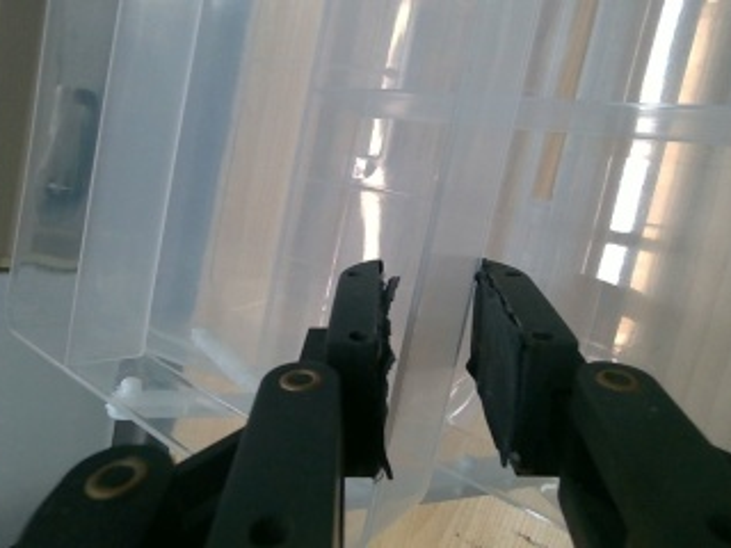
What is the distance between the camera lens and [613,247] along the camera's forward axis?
24.4 cm

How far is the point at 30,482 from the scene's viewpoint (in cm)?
126.0

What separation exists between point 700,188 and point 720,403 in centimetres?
9.9

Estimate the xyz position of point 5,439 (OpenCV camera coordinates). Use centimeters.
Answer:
(-86.2, 39.8, 120.1)

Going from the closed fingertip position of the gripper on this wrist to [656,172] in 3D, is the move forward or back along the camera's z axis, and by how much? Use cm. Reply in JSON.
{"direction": "forward", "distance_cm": 12.1}

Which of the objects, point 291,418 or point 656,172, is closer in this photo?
point 291,418

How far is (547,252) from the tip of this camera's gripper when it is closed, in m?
0.163

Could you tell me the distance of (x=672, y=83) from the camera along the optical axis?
0.231 m

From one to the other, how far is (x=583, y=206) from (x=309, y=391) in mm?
219

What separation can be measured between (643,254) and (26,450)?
147.1 cm

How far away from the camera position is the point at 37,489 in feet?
4.184

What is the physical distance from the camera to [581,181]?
246 millimetres

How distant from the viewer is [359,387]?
79mm

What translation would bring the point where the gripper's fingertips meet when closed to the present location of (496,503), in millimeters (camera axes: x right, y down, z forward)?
(62, 122, 162)

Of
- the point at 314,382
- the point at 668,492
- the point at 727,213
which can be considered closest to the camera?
the point at 668,492

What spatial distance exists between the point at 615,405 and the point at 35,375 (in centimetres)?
145.1

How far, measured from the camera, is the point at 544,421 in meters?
0.078

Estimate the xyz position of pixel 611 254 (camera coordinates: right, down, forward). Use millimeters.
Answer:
(123, -10, 245)

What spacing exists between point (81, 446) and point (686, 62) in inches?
61.61

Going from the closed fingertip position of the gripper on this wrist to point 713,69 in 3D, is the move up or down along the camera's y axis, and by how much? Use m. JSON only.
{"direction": "up", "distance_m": 0.102}

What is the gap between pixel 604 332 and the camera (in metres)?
0.247

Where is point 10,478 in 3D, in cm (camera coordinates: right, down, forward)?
(-86.5, 49.9, 122.0)

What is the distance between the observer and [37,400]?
4.067 feet

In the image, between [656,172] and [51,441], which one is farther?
[51,441]

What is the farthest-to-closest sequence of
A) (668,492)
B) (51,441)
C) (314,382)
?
(51,441)
(314,382)
(668,492)

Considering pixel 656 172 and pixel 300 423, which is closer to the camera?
pixel 300 423

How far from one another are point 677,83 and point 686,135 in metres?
0.026
